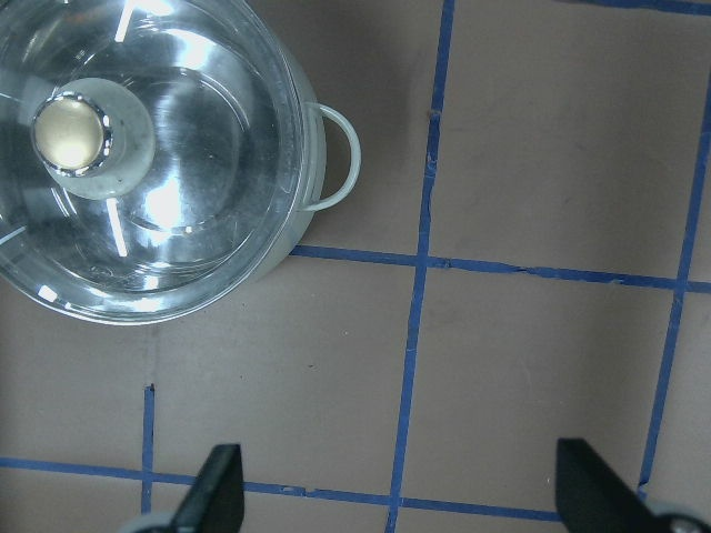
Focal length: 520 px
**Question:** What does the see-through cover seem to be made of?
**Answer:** Clear glass

**Question:** i need the depth for the lidded pot at 211,189
[centimetres] A rough figure will do.
**Answer:** 39 cm

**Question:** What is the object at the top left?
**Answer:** It is a light-coloured pot with a clear lid on it.

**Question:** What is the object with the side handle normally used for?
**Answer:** Cooking food

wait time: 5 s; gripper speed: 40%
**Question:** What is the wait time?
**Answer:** 5 s

